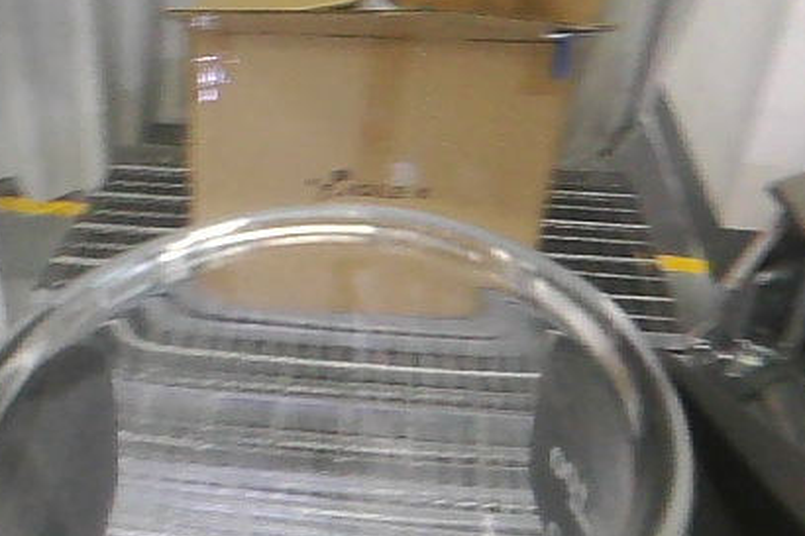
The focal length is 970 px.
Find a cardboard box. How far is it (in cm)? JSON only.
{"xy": [430, 107], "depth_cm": 126.6}
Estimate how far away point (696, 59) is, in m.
1.961
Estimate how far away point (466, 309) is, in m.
0.121
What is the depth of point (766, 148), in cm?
177.9
